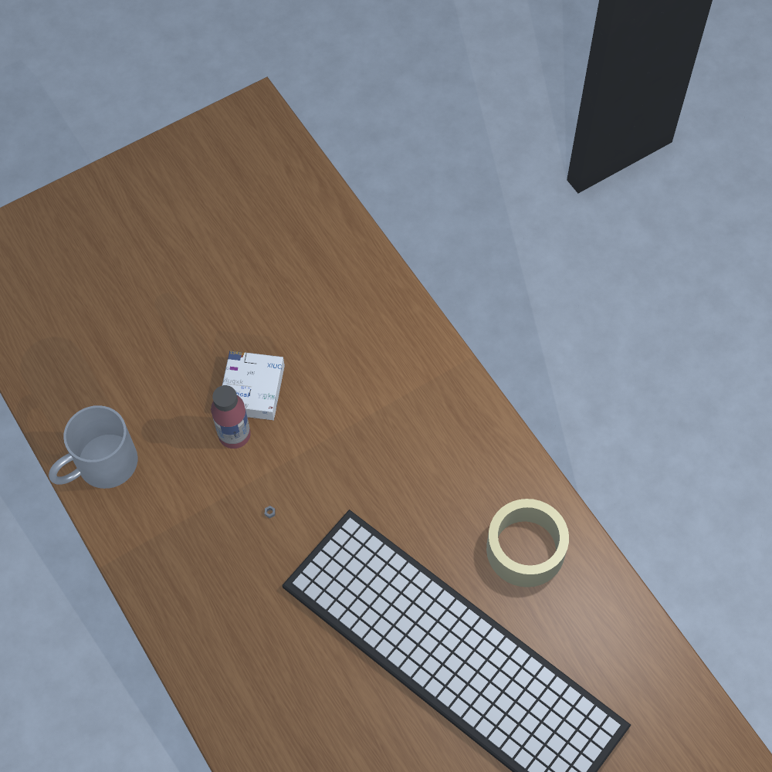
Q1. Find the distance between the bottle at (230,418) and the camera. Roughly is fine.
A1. 1.7 metres.

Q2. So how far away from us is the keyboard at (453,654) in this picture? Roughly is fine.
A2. 1.7 metres.

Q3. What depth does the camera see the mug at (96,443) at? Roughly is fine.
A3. 1.8 metres.

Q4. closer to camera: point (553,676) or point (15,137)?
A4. Point (553,676).

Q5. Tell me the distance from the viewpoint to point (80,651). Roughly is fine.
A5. 2.6 metres.

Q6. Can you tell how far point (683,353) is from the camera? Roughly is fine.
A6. 2.9 metres.

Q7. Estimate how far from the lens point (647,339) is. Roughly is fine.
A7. 2.9 metres.

